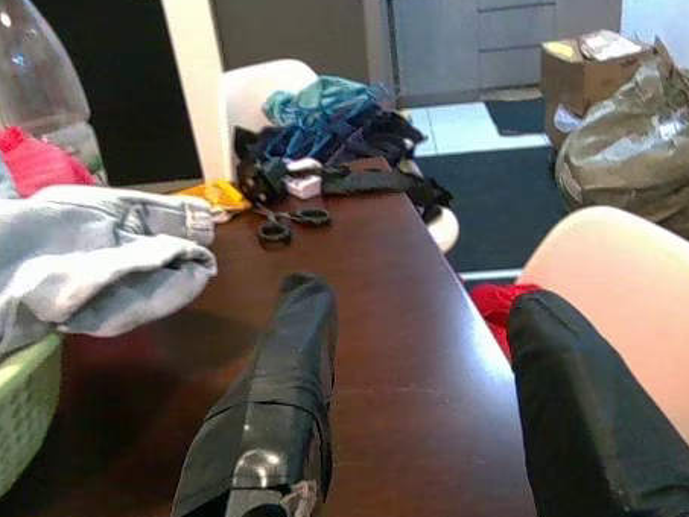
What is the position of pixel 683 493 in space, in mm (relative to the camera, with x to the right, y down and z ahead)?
(35, 24, 63)

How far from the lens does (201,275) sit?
352mm

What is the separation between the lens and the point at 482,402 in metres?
0.352

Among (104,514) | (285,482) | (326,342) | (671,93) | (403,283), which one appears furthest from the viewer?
(671,93)

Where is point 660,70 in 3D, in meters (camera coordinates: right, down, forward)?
(0.827, -0.491, 1.554)

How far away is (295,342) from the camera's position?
80 millimetres

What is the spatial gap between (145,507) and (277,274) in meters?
0.256

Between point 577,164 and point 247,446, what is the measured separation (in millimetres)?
1516

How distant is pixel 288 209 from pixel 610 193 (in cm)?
99.7

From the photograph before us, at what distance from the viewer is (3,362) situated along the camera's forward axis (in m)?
0.289

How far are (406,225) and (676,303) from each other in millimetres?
257

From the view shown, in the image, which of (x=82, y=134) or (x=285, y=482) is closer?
(x=285, y=482)

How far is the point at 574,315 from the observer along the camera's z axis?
8.6cm

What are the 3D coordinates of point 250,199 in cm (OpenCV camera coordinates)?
(-10.6, -6.7, 69.4)

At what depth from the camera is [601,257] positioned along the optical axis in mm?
484

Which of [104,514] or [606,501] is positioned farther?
[104,514]

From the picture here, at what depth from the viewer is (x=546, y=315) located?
88 mm

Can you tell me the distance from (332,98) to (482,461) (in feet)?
3.447

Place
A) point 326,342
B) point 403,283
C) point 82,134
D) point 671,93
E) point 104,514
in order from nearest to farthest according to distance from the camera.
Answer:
point 326,342 → point 104,514 → point 403,283 → point 82,134 → point 671,93

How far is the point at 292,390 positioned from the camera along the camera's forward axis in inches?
2.83

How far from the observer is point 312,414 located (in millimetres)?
71

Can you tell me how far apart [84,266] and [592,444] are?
0.907 feet

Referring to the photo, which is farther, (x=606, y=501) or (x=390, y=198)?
(x=390, y=198)
